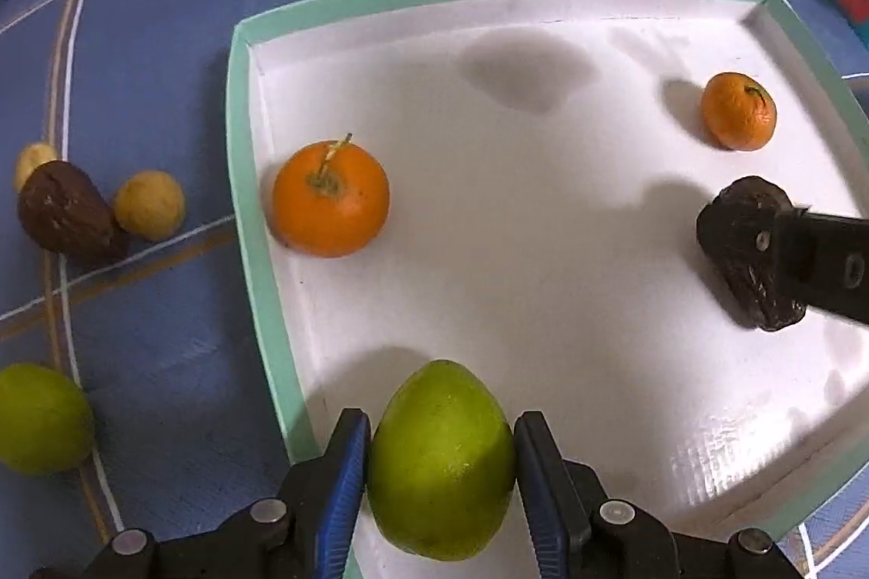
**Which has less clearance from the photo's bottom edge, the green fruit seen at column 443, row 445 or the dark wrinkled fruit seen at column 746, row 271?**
the green fruit

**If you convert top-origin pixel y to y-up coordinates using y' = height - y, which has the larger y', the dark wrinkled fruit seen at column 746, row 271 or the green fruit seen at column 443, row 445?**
the dark wrinkled fruit

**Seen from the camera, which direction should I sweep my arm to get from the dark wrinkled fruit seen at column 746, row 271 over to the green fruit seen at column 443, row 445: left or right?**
left

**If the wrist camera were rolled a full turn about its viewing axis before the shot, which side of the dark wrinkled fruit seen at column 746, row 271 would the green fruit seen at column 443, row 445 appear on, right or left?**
left

